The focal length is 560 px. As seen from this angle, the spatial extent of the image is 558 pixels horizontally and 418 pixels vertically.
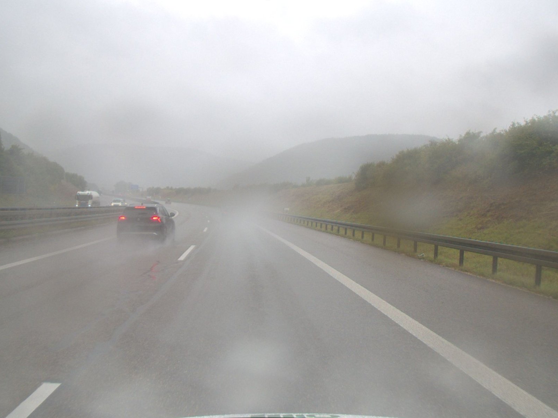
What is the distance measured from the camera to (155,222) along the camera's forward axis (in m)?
20.1

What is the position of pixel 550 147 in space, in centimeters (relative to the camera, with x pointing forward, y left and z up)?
(2588, -1234, 269)

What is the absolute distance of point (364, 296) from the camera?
32.3 ft

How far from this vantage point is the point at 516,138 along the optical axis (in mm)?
28438

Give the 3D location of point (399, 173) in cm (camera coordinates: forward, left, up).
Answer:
(4874, -1040, 291)

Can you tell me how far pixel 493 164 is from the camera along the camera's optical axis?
101 feet

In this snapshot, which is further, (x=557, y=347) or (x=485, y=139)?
(x=485, y=139)

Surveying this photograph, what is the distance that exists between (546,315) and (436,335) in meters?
2.54

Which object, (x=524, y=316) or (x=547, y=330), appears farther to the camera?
(x=524, y=316)

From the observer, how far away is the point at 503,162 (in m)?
29.7

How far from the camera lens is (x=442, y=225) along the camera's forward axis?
28.4m

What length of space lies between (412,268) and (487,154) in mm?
20866

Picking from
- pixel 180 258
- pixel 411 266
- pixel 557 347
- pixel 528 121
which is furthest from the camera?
pixel 528 121

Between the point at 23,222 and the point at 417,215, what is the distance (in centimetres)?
2175

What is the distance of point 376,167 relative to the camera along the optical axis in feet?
197

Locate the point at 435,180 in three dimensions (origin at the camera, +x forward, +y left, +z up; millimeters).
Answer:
(40318, -11111, 1933)

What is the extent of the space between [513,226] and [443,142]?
19.2 meters

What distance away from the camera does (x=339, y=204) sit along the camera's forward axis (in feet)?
196

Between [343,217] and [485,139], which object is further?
[343,217]

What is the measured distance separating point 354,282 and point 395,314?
135 inches

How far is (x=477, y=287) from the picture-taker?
11.2 metres

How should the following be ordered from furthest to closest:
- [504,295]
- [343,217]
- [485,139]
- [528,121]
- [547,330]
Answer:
1. [343,217]
2. [485,139]
3. [528,121]
4. [504,295]
5. [547,330]

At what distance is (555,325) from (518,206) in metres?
17.5
